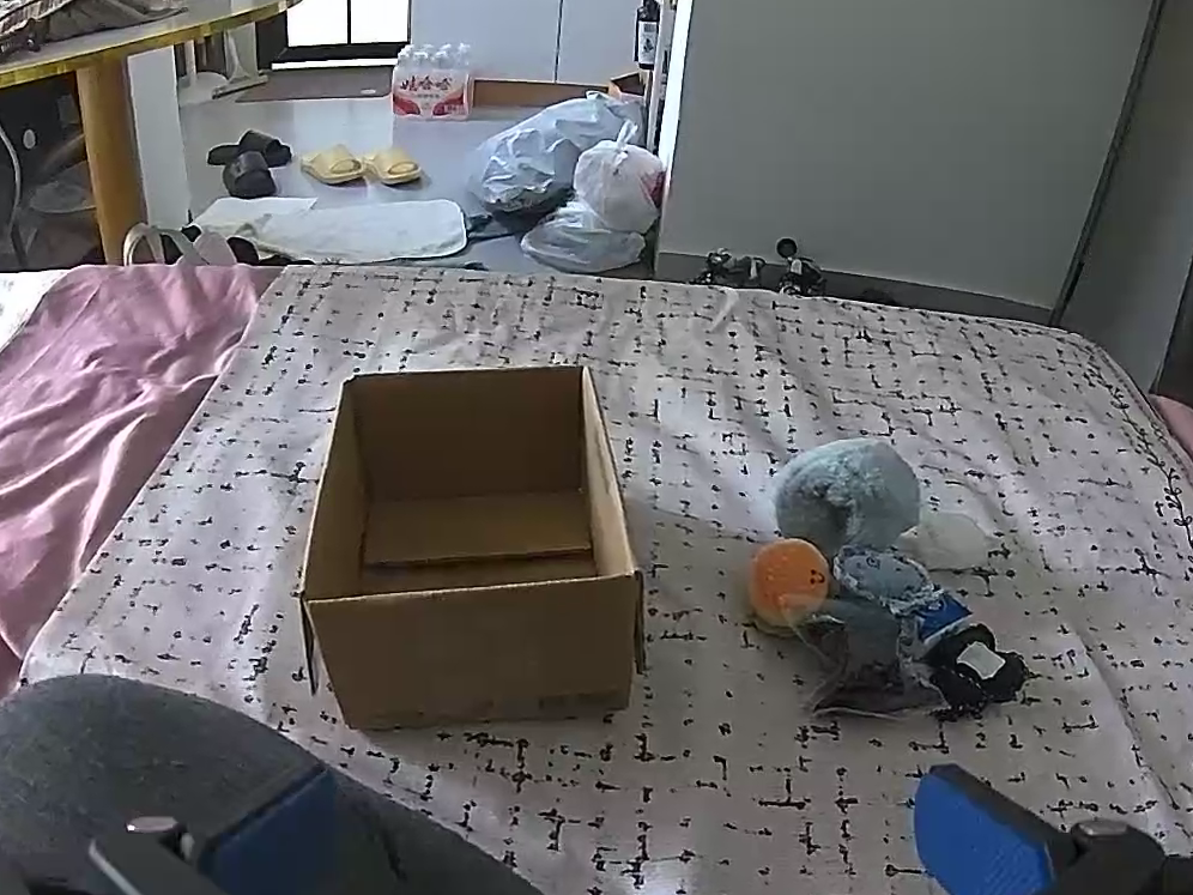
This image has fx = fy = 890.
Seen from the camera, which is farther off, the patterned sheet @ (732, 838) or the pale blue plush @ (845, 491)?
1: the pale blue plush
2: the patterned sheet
1
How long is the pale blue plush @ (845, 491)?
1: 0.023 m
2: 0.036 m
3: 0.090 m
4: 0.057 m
3
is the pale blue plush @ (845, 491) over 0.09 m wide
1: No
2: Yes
1
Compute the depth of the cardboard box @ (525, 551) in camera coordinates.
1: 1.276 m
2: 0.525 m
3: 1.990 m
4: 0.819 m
2
